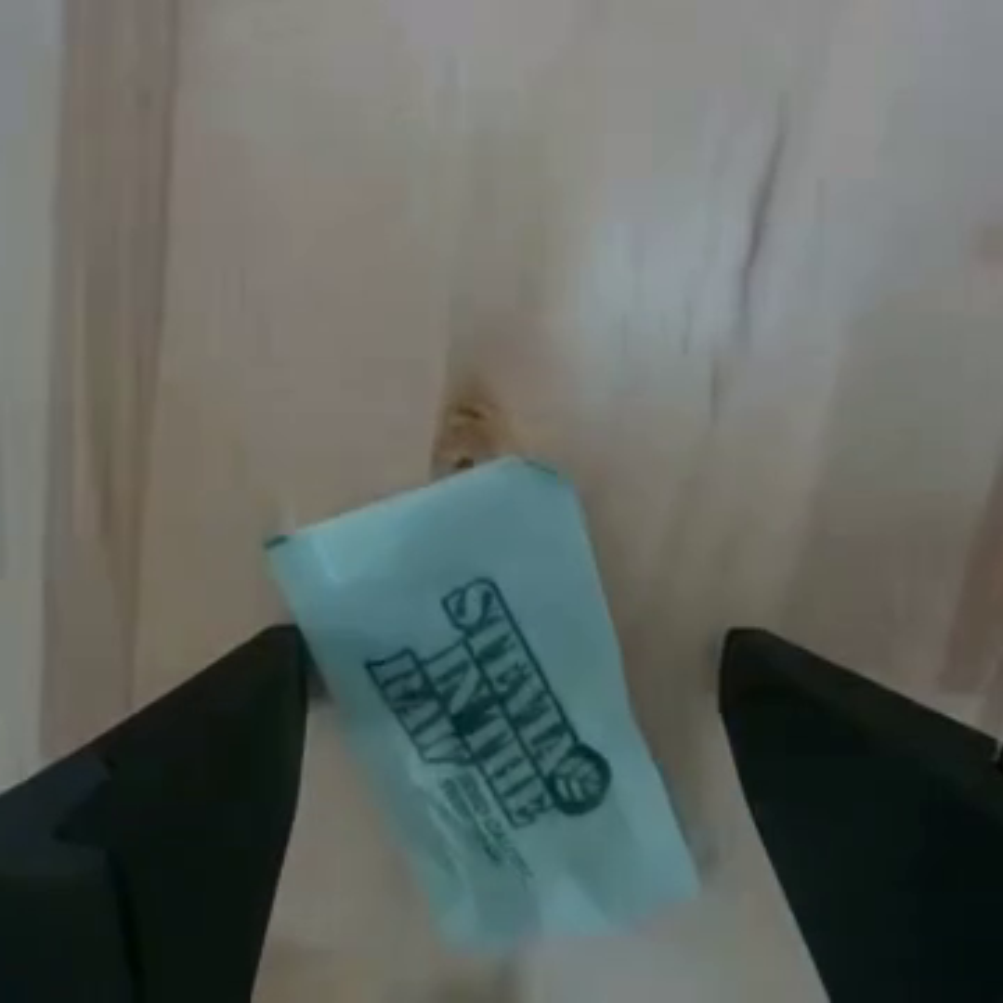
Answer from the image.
Input: How wide is the light-green wrapped packet at pixel (491, 706) from the gripper's point of view? Roughly is fine.
Output: roughly 35 mm
